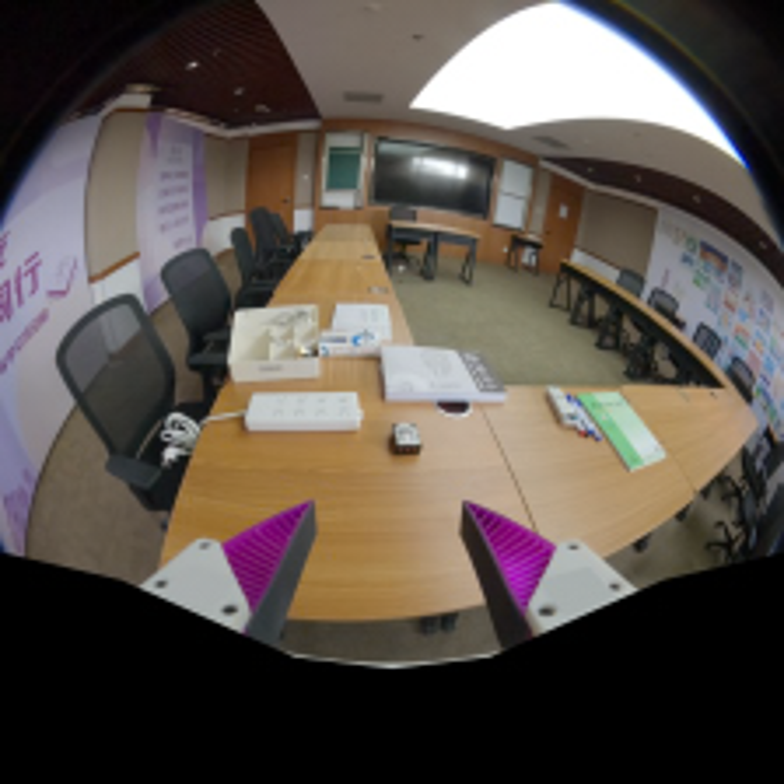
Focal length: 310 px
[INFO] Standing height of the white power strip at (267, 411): 0.029 m
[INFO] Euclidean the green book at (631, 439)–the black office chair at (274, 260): 2.443 m
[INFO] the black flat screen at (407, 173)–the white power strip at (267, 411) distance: 5.524 m
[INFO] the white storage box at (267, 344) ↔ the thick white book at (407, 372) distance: 0.347 m
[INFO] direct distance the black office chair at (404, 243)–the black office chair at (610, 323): 3.055 m
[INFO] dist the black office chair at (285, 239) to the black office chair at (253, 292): 1.498 m
